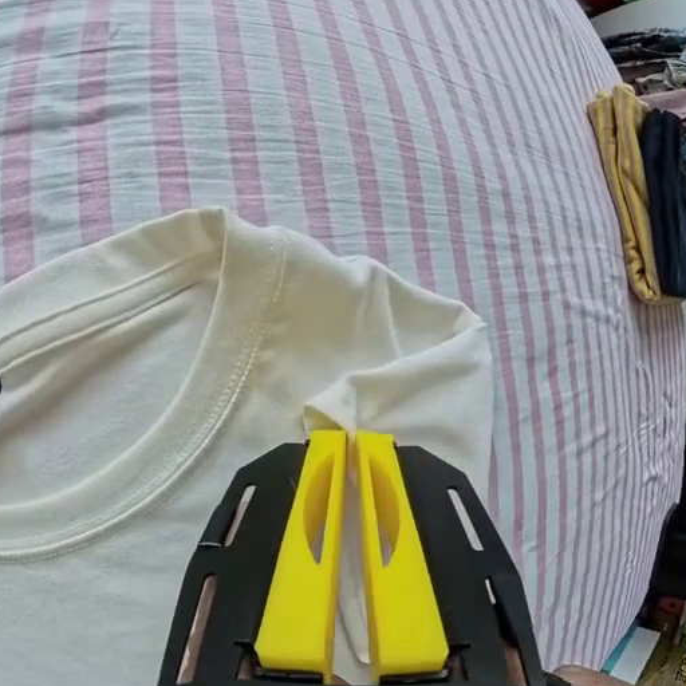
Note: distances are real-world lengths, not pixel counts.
[request] Determine the distance from point (x=249, y=111) to point (x=564, y=540).
[reply] 49.6cm
[request] Find a cream-white cotton t-shirt and give the pixel.
[reply] (x=27, y=477)
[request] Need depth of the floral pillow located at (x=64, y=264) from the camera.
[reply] not in this picture
